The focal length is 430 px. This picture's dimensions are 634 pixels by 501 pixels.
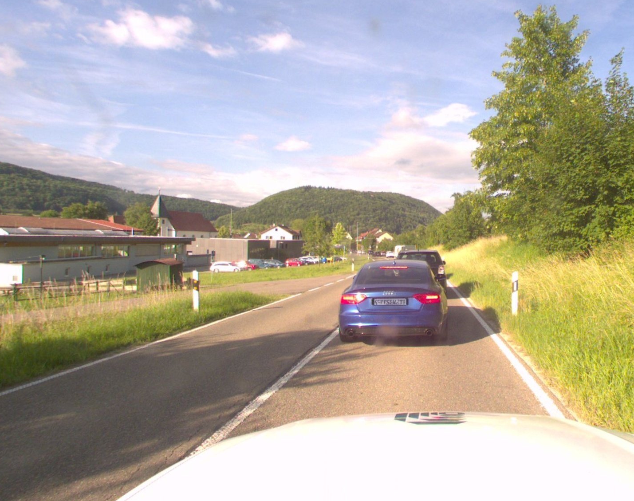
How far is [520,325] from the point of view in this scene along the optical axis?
730 centimetres

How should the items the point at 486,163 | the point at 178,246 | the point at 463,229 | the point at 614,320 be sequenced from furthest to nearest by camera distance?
the point at 178,246 > the point at 463,229 > the point at 486,163 > the point at 614,320

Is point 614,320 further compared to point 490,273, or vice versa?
point 490,273

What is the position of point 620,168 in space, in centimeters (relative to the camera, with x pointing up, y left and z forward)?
(308, -1139, 1399)

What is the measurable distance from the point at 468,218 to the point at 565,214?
39.2m

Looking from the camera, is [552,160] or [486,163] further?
[486,163]

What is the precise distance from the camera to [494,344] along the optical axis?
21.4 ft

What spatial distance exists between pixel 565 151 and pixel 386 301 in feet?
41.3

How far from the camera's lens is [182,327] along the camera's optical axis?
971cm

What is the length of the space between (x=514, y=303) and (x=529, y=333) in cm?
280

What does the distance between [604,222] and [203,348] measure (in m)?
15.0

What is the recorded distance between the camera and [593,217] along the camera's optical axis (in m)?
15.6

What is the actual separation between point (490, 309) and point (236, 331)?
5.77 m

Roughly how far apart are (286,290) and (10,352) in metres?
12.7

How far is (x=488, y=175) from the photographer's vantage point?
2445 centimetres

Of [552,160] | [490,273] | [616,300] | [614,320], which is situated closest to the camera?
[614,320]

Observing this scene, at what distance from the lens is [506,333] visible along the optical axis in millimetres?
7343

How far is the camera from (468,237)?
5419 cm

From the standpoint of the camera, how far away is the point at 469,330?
7.84 m

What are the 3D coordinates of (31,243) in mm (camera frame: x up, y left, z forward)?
(747, 28953, 54966)

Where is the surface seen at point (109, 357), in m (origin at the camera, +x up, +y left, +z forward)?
(-1.56, 2.91, 7.34)

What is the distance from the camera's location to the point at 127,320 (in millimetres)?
9344
